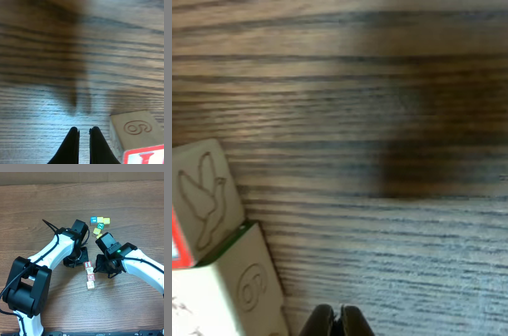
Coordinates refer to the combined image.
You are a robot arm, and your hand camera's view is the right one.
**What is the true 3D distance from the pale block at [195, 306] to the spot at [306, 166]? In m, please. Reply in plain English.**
Approximately 0.051 meters.

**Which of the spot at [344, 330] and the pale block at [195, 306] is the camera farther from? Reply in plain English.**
the pale block at [195, 306]

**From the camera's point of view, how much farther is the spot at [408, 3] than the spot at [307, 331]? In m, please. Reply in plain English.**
That's about 0.026 meters.

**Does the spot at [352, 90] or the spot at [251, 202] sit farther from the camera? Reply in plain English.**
The spot at [251, 202].

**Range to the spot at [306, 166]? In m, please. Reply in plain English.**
Approximately 0.124 meters.

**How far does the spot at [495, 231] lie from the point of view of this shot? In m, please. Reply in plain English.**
The depth is 0.114 meters.

